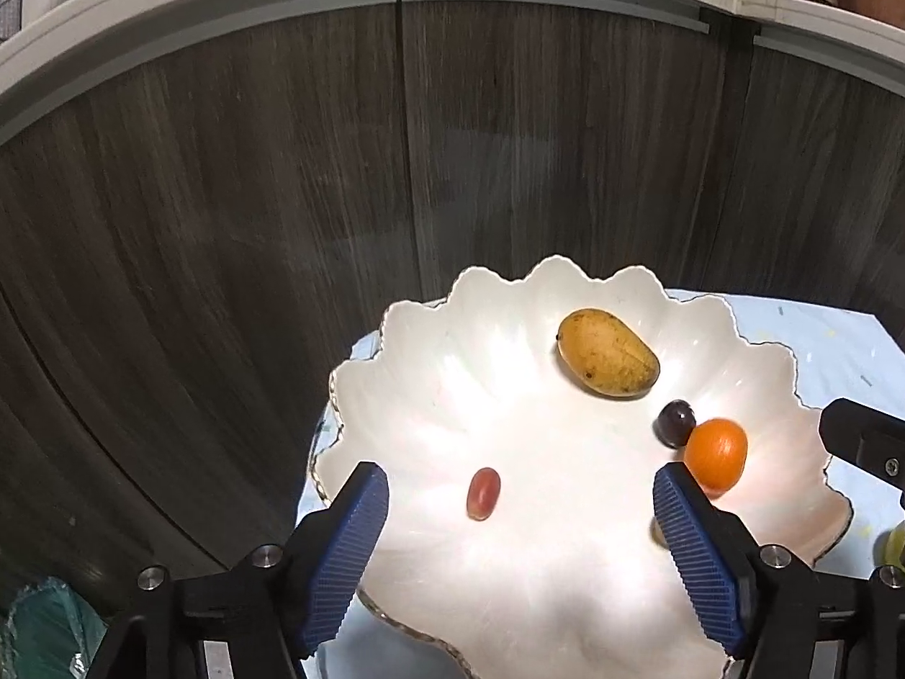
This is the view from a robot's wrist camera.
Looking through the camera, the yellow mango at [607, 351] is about twenty-nine centimetres away.
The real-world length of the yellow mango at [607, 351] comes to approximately eight centimetres.
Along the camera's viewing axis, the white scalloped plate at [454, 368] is twenty-nine centimetres out.
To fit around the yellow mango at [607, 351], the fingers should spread five centimetres.
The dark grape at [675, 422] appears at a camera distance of twenty-six centimetres.
